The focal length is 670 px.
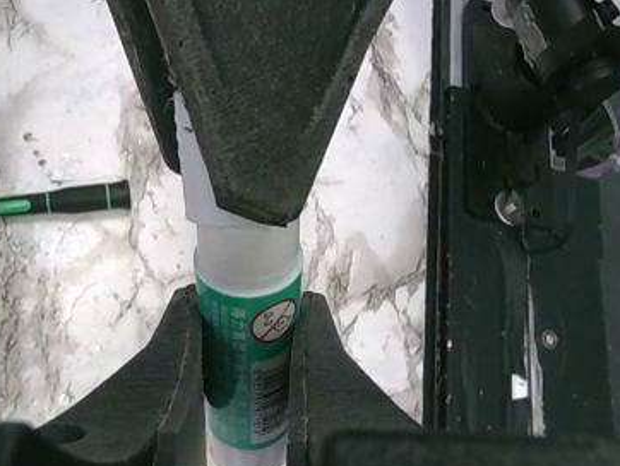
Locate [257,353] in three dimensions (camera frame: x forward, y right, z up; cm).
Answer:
(12.2, -1.0, -2.2)

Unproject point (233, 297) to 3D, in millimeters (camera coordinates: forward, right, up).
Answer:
(115, -13, -11)

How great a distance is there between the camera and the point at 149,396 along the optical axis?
0.087m

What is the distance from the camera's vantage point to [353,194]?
47.0 cm

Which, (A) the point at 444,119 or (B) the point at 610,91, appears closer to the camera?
(B) the point at 610,91

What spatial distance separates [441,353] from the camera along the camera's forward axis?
0.446m

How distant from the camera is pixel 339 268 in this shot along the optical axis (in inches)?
17.61

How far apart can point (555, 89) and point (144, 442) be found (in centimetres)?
41.9

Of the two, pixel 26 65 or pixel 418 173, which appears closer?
pixel 26 65

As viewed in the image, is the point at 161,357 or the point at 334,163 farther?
the point at 334,163

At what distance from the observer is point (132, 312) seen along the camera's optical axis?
0.397 m

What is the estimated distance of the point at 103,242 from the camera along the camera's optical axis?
40.7 centimetres

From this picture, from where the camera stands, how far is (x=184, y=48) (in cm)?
8.7

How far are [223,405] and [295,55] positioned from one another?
49 millimetres

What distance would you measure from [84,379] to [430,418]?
0.213m

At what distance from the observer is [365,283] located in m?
0.449

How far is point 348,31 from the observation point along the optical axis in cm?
9.7

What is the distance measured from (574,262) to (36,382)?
1.232 feet

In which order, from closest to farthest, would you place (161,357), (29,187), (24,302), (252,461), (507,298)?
1. (252,461)
2. (161,357)
3. (24,302)
4. (29,187)
5. (507,298)

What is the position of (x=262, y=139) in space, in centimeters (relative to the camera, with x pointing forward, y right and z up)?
(9.4, -0.7, 1.3)

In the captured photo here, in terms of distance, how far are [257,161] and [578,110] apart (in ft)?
1.298

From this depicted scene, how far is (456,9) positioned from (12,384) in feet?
1.441

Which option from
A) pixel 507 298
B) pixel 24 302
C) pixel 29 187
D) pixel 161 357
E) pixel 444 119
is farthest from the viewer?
pixel 444 119
